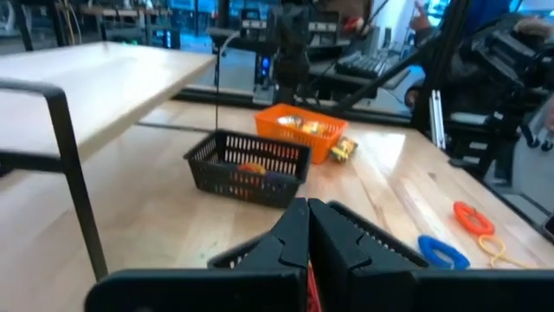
What's the z-distance of the spot at (350, 179) from the camera? Use m.
~0.47 metres
What's the z-distance of the spot at (99, 223) from the camera? Use m.
~0.31 metres
What's the z-distance of the spot at (47, 76) from the camera? Use m.
~0.27 metres
